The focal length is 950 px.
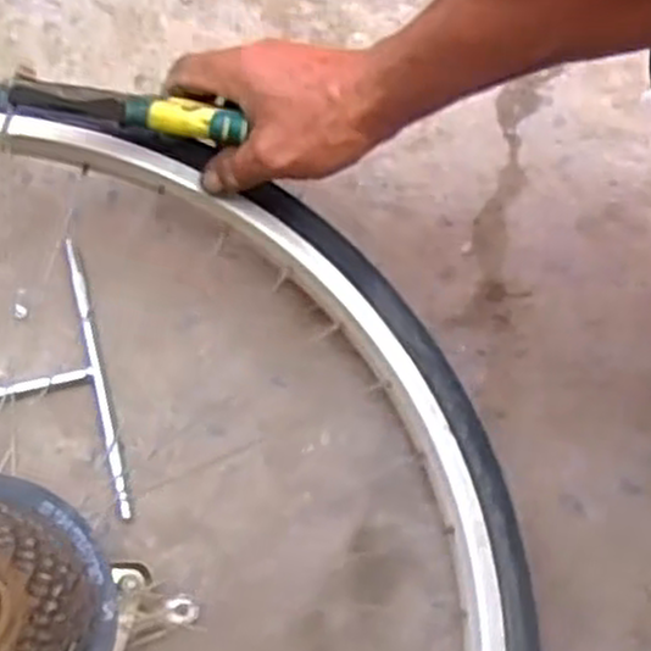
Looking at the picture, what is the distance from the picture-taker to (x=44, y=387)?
23.17 inches

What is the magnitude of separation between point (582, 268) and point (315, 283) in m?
0.196

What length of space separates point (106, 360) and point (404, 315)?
187 millimetres

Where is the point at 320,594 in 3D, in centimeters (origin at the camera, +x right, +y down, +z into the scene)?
(-0.3, 15.1, 54.3)

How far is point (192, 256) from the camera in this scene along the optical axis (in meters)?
0.643

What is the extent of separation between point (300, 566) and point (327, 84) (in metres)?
0.271

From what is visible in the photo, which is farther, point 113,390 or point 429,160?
point 429,160

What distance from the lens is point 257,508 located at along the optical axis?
1.881ft

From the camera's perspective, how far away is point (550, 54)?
441 millimetres

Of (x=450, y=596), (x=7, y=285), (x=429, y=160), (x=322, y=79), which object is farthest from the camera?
(x=429, y=160)

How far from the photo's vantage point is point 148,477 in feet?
1.887

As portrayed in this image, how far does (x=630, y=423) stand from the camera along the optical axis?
60.5 centimetres

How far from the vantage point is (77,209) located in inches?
25.13

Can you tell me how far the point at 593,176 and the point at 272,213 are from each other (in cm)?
25.3

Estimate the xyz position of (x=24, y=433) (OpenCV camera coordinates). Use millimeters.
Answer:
(-182, 65, 574)

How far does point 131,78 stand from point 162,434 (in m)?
0.274

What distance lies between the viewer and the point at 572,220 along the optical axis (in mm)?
664

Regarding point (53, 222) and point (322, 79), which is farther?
point (53, 222)

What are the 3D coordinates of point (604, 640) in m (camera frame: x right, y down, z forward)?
(0.159, 0.180, 0.558)

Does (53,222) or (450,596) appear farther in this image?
(53,222)

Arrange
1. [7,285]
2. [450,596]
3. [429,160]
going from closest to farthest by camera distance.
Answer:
[450,596] < [7,285] < [429,160]

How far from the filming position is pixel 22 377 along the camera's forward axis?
590mm

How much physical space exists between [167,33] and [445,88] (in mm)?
312
